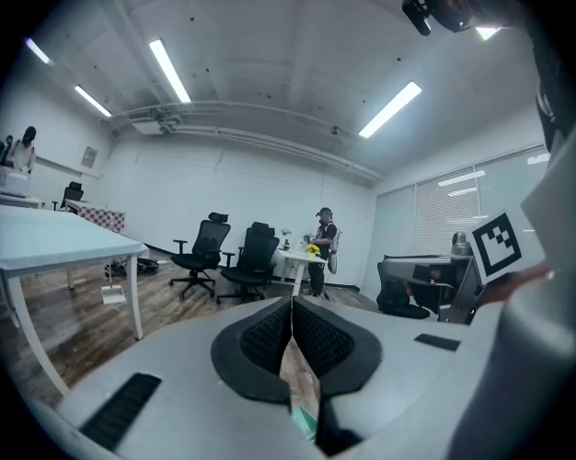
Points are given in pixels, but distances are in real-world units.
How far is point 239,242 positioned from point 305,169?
2229mm

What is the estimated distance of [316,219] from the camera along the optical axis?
10.054 feet

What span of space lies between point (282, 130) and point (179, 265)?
11.029ft

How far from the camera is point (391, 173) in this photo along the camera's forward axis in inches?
102.97

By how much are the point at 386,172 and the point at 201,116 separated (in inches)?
184.83

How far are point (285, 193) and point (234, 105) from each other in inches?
91.41

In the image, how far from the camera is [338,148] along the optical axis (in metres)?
2.933

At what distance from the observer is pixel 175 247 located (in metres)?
2.612

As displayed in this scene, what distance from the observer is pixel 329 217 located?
2.328 meters

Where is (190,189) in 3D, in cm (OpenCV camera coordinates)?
(-218.2, -91.3, 270.2)

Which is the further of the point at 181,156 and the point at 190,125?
the point at 181,156

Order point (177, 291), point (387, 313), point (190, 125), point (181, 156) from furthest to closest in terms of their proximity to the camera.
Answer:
point (181, 156) → point (190, 125) → point (177, 291) → point (387, 313)

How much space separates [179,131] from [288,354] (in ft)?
14.049

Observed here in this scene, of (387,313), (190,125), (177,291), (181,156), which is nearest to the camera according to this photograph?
(387,313)

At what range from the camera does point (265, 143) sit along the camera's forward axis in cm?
251.5

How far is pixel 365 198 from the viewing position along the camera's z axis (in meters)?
3.280

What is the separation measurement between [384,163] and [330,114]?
174.2cm

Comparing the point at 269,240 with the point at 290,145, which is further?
the point at 290,145

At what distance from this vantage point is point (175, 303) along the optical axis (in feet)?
3.985

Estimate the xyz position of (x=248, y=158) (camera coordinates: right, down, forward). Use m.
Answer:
(-0.903, -1.636, 2.924)

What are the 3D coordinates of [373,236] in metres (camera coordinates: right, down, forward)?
(2.020, 0.168, 2.982)

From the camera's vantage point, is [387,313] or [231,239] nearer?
[387,313]

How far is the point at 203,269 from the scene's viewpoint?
61.10 inches
